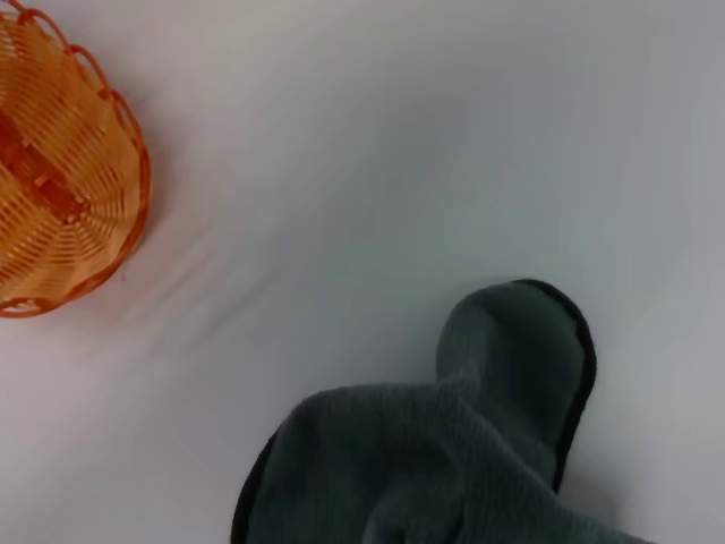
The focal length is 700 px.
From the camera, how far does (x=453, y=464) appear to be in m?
0.233

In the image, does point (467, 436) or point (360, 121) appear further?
point (360, 121)

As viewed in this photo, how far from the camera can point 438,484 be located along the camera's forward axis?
0.239 metres

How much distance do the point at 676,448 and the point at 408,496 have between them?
159 millimetres

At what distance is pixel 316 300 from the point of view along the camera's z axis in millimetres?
341

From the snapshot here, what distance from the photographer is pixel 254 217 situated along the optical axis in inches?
13.46

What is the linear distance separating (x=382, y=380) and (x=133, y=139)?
167 millimetres

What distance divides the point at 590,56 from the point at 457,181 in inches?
3.49

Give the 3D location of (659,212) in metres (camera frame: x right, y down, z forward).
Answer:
(0.152, -0.025, 0.341)

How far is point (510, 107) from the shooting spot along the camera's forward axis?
1.124 ft

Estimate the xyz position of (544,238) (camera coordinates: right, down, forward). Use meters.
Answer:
(0.097, -0.013, 0.341)

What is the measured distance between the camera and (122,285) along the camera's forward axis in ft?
1.120

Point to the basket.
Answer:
(56, 170)

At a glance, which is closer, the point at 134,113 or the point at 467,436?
the point at 467,436

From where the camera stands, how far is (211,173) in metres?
0.342

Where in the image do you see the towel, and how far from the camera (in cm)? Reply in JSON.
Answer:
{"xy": [454, 455], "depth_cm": 23.3}

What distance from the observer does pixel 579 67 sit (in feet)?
1.126

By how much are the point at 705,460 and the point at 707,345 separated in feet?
0.178
